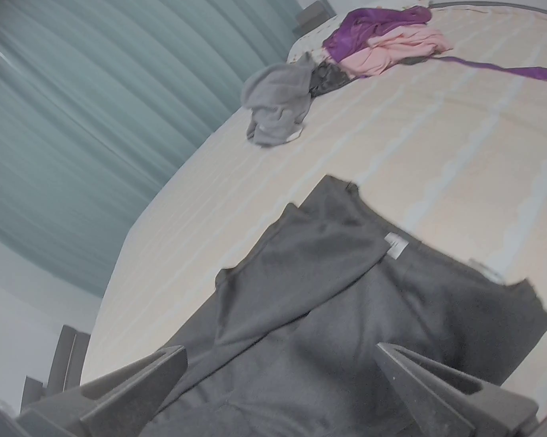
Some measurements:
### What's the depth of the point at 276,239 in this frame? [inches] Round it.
9 inches

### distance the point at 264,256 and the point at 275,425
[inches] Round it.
6 inches

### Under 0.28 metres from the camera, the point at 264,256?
Yes

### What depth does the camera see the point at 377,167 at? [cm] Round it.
21 centimetres

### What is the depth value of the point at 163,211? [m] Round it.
0.77 metres

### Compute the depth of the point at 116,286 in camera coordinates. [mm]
691 millimetres

